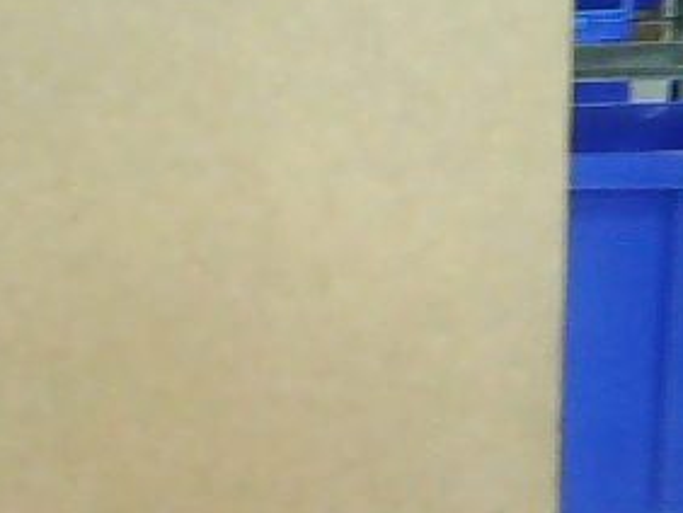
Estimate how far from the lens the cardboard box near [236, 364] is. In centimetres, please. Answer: 8.2
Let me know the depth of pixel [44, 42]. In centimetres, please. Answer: 8.6
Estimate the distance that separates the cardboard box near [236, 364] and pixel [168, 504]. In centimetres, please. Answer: 1.1
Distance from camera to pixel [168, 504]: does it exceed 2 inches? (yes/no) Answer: yes
